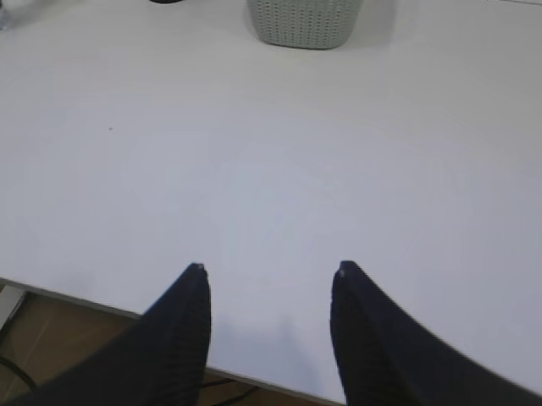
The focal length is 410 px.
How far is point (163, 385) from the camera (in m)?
0.072
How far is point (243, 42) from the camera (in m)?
0.559
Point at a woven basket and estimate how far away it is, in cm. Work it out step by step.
Position in the image: (313, 24)
Edges: (253, 24), (354, 24)
Apparent size = 354 - 253 = 101 px
Real size ≈ 12.8 cm
Distance from the camera = focal length * real size / apparent size = 410 * 12.8 / 101 = 52.0 cm
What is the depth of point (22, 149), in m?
0.448
